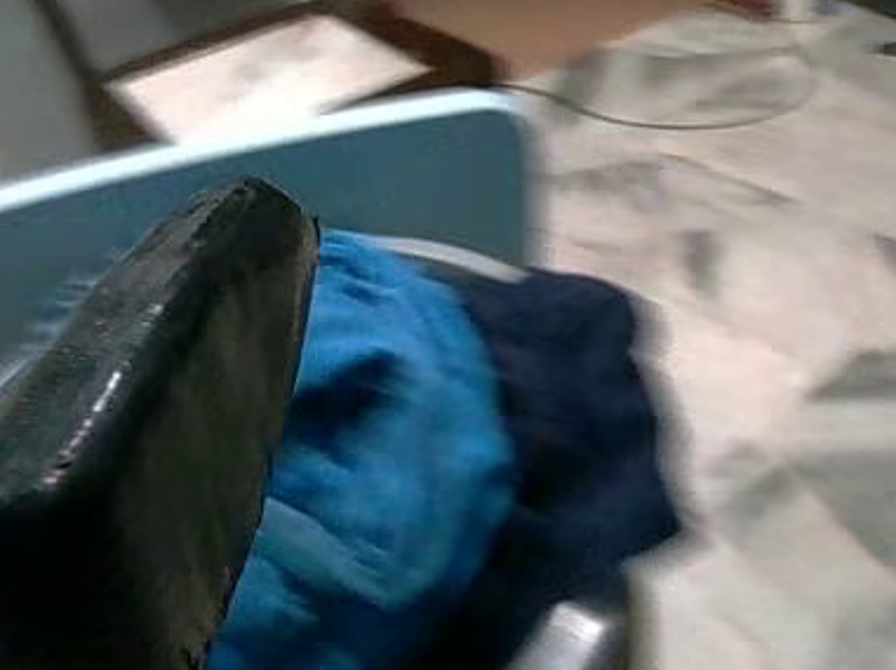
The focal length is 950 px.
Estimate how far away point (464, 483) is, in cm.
37.1
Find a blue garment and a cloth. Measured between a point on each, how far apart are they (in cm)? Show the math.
Blue garment: at (391, 485), depth ≈ 35.4 cm
Cloth: at (596, 508), depth ≈ 36.5 cm
Gap in the image plane ≈ 7.8 cm
Depth gap = 36.5 - 35.4 = 1.1 cm
Distance = √(gap in the image plane² + depth gap²) = √(7.8² + 1.1²) = 7.9 cm
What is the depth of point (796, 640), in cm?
91.7
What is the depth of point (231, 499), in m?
0.078
